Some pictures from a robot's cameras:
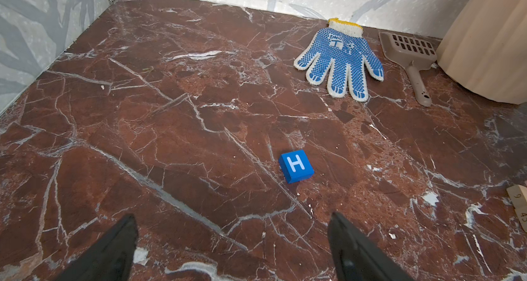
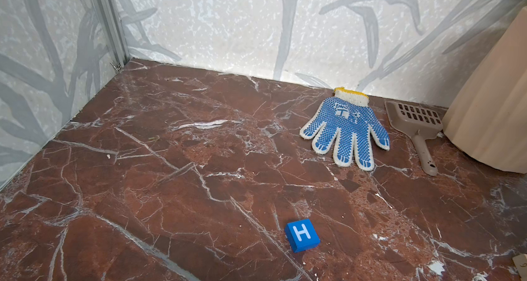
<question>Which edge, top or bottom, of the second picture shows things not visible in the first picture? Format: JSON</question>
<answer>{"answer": "top"}</answer>
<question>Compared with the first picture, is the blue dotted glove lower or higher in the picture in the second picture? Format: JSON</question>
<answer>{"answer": "lower"}</answer>
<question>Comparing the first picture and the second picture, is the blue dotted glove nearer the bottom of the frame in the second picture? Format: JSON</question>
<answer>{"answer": "yes"}</answer>
